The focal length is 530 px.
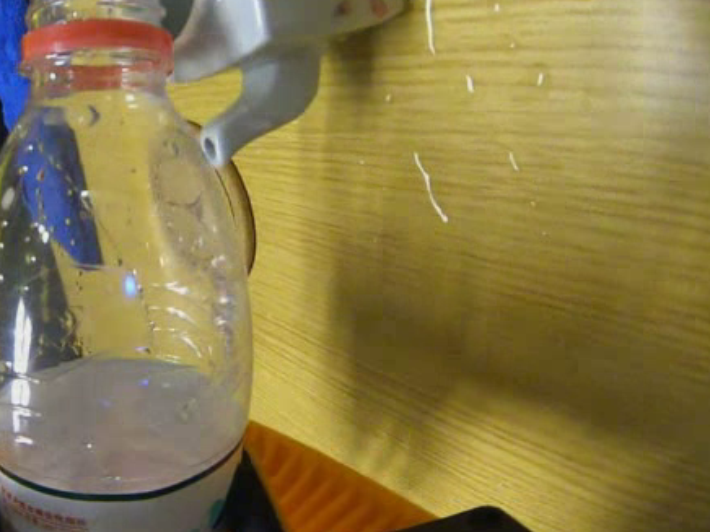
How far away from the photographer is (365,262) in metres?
0.212

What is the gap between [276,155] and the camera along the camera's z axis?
217mm

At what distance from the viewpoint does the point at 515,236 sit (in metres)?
0.161

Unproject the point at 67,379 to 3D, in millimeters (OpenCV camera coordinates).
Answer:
(-44, 22, 73)

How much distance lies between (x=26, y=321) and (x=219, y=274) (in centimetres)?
3.5

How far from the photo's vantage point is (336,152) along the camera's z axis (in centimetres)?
19.6

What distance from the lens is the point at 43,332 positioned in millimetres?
71

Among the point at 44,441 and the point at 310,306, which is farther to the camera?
the point at 310,306

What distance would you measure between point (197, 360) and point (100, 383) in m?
0.018

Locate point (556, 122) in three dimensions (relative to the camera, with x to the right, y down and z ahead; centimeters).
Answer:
(5.9, -4.0, 13.3)

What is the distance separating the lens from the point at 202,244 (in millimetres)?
86

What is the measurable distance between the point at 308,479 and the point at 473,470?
0.127 metres

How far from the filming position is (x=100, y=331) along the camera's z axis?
0.075 m

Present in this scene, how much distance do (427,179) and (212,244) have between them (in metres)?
0.103

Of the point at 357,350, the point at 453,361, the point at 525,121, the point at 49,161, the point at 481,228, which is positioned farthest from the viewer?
the point at 357,350

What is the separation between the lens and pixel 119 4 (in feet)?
0.240

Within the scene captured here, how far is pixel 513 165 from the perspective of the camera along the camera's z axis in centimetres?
14.9

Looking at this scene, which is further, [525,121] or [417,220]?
[417,220]

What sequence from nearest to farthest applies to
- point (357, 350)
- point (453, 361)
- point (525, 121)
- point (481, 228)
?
1. point (525, 121)
2. point (481, 228)
3. point (453, 361)
4. point (357, 350)

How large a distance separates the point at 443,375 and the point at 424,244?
6.0 cm

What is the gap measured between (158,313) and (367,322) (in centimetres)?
15.3

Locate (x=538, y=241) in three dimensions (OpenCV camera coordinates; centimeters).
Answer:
(5.8, -0.7, 15.5)

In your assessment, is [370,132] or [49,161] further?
[370,132]
